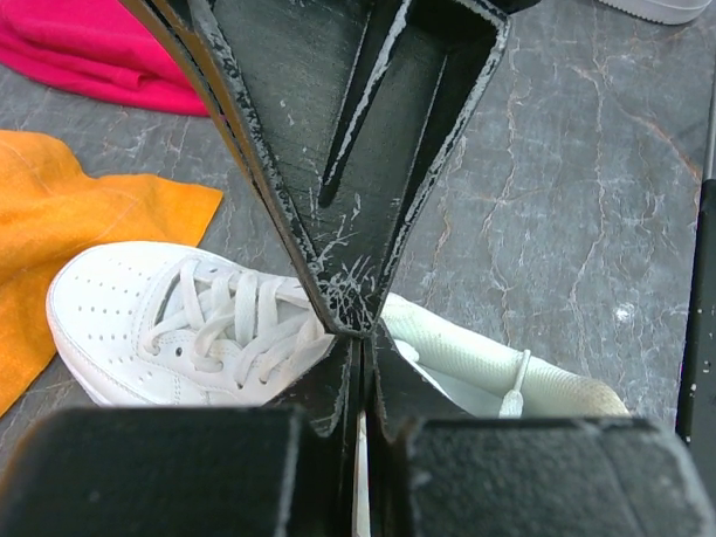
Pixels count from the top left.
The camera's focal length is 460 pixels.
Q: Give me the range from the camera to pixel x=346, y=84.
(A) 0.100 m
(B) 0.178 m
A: A
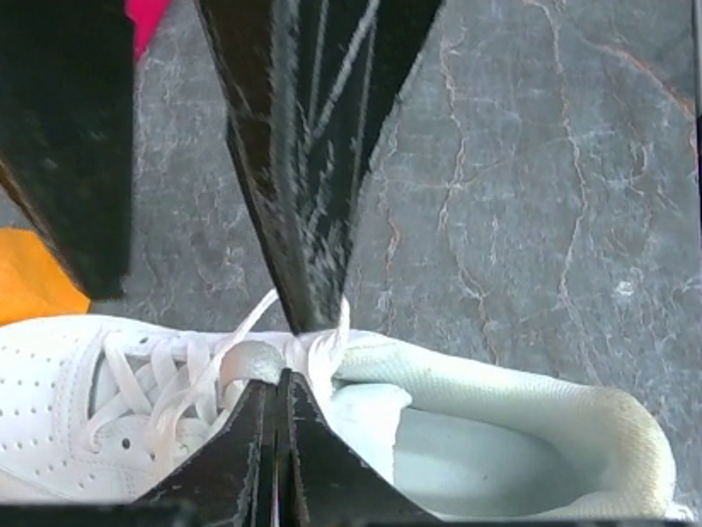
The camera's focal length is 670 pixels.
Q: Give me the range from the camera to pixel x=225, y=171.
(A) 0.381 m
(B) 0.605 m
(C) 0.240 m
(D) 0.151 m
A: A
